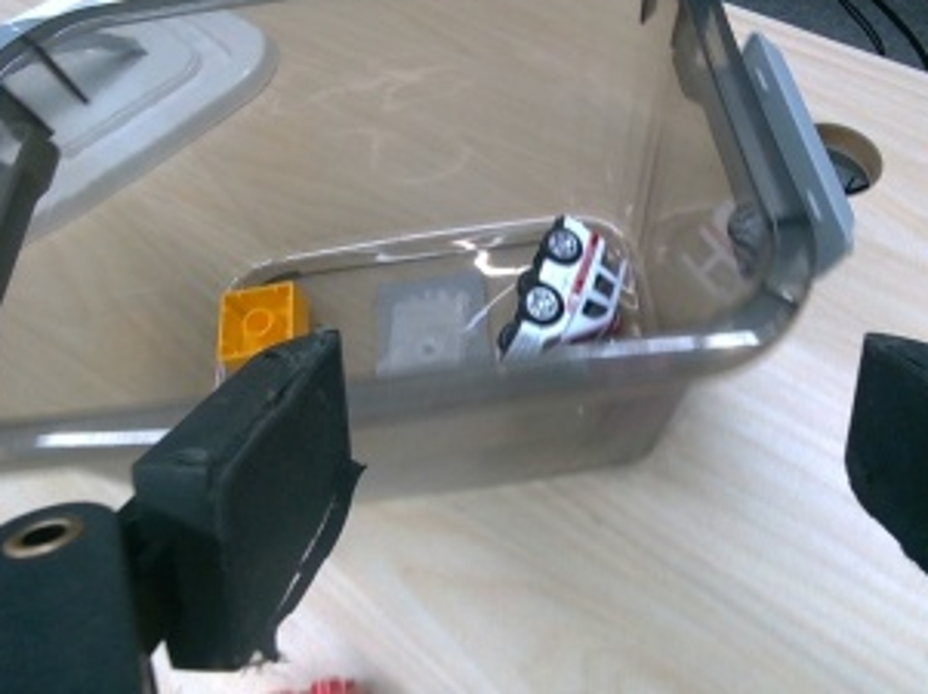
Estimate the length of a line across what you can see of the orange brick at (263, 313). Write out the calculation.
Actual span ≈ 3.8 cm
Edge pixels: (221, 336), (302, 294)
Span in the image = √((302 − 221)² + (336 − 294)²) = 91 px
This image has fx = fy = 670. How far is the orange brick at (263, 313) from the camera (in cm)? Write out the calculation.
Depth = focal length × actual span / span in the image = 670 × 3.8 / 91 = 28.0 cm
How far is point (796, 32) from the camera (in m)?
0.385
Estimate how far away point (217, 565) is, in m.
0.064
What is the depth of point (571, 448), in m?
0.255
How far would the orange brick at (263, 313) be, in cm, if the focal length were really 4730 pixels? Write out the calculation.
Depth = focal length × actual span / span in the image = 4730 × 3.8 / 91 = 197.5 cm
